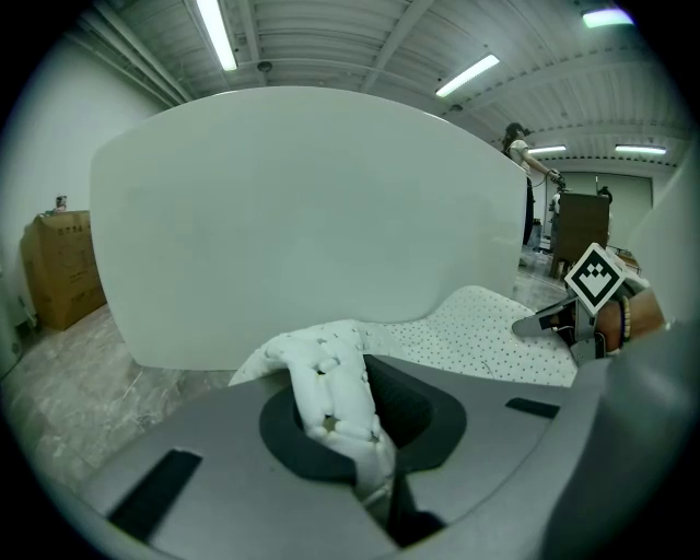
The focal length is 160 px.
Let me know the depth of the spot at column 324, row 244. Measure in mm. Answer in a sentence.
From the viewpoint of this photo, the spot at column 324, row 244 is 302 mm away.
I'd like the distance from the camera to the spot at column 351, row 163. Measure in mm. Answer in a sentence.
The image puts the spot at column 351, row 163 at a depth of 270 mm.
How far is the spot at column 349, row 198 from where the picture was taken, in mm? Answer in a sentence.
Along the camera's viewing axis, the spot at column 349, row 198 is 284 mm out.
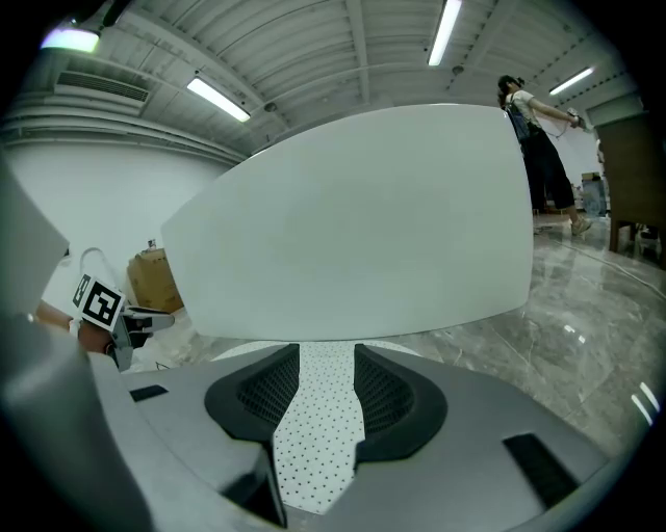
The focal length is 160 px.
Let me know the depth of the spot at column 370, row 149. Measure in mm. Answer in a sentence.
From the viewpoint of this photo, the spot at column 370, row 149 is 289 mm away.
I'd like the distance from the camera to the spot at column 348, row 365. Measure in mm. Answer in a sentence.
The image puts the spot at column 348, row 365 at a depth of 351 mm.
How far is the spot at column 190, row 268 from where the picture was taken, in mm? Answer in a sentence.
Along the camera's viewing axis, the spot at column 190, row 268 is 508 mm out.
